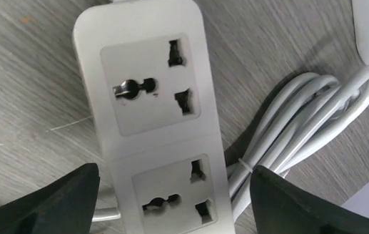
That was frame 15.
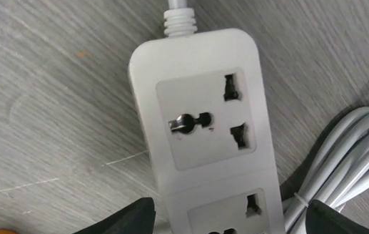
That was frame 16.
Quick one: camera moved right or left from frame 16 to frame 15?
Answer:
right
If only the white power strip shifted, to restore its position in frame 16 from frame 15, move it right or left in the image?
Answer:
right
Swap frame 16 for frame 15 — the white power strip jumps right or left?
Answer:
left
